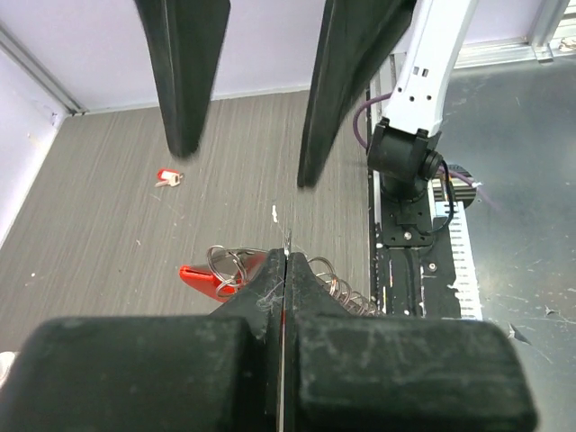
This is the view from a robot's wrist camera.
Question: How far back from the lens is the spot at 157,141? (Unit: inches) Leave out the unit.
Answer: 28.5

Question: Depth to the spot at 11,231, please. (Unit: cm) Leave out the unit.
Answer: 69.5

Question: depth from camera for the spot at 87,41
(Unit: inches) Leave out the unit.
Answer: 27.7

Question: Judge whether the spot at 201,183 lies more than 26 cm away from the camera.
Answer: yes

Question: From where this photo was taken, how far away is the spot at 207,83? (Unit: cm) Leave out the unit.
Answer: 12.7

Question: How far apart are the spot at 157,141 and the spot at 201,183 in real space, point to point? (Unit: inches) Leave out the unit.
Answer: 6.5

